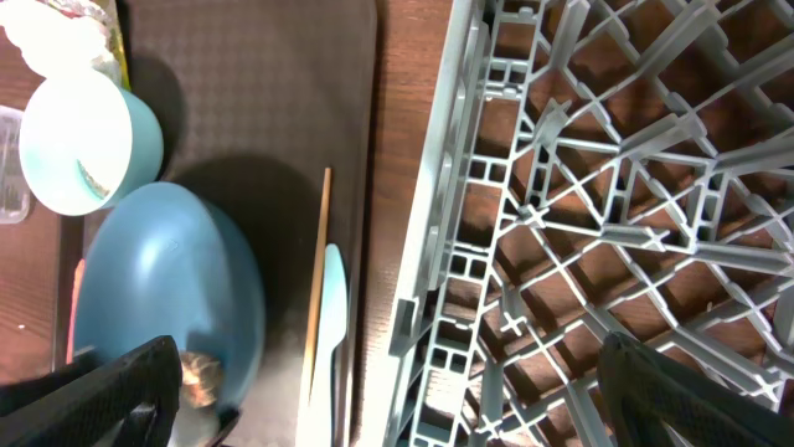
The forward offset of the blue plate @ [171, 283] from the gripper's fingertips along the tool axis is 20cm.
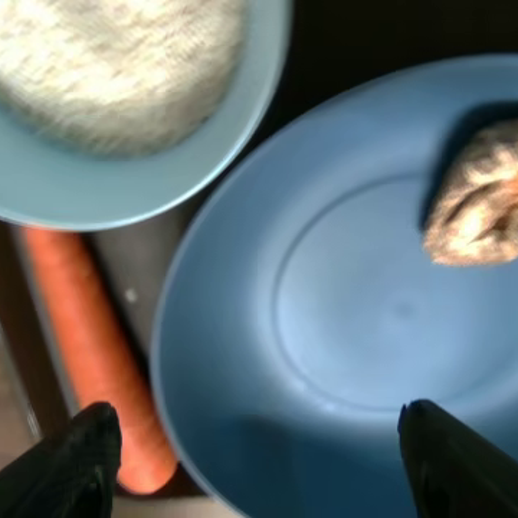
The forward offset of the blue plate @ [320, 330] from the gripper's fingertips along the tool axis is 10cm.
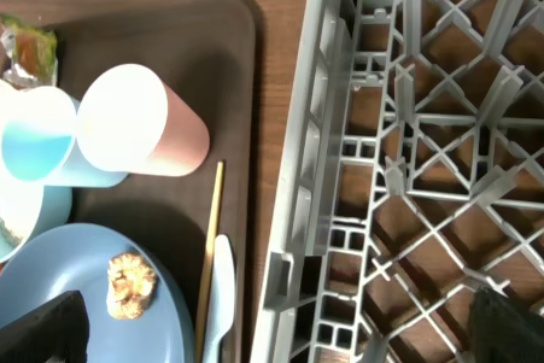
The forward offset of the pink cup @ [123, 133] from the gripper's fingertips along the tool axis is 22cm.
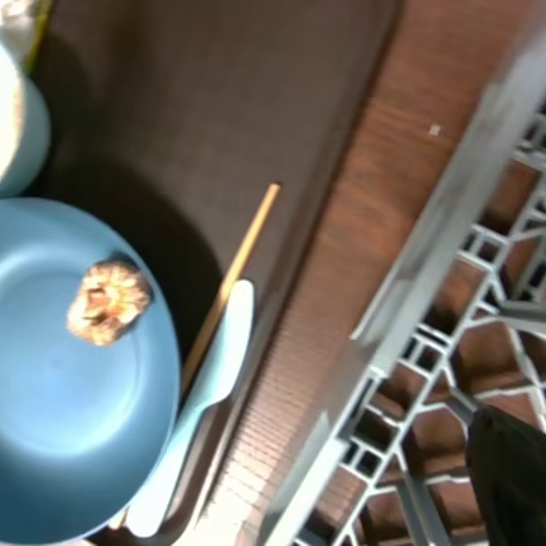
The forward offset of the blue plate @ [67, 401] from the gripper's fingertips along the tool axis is 19cm.
